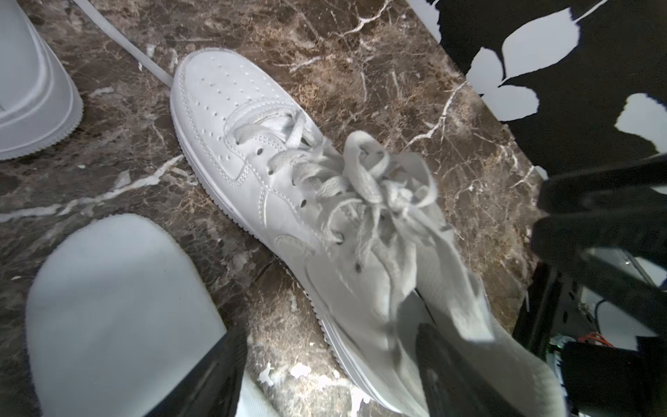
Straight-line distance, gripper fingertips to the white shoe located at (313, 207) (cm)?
approx 5.9 centimetres
